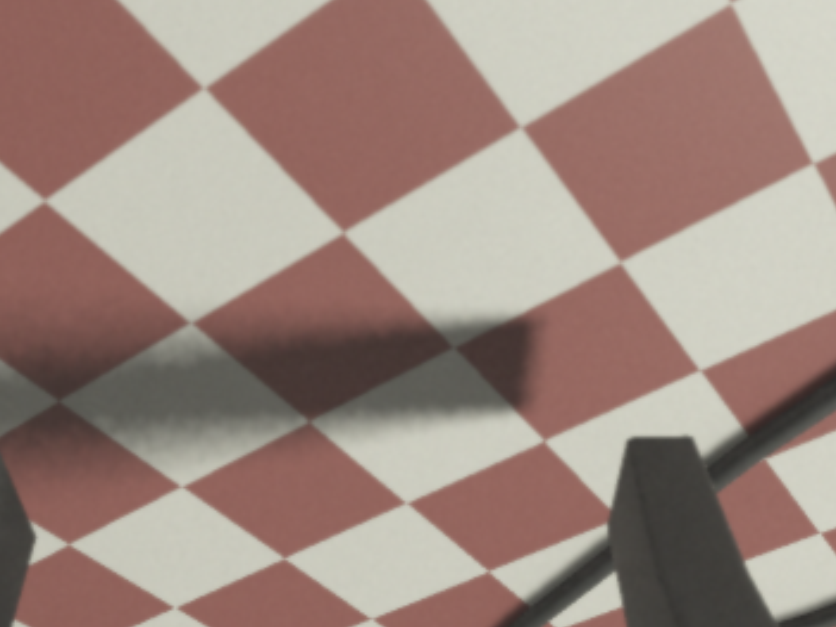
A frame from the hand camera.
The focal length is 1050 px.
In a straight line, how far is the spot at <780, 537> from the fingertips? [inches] Looks like 3.9 inches.
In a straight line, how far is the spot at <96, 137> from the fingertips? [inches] Looks like 2.1 inches.
